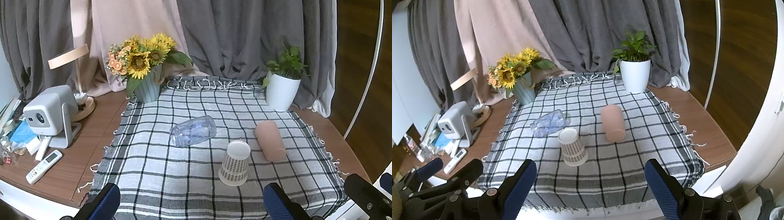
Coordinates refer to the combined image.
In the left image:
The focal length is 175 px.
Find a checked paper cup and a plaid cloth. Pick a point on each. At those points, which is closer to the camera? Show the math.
Checked paper cup: at (235, 166), depth: about 35.2 cm
Plaid cloth: at (164, 180), depth: about 39.8 cm
Depths: 35.2 < 39.8
Closer to the camera: checked paper cup
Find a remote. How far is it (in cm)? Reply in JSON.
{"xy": [43, 166], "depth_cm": 38.7}
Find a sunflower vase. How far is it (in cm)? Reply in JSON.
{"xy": [145, 70], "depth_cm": 51.1}
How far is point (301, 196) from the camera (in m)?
0.344
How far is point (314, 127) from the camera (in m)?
0.567
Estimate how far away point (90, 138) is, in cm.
51.5
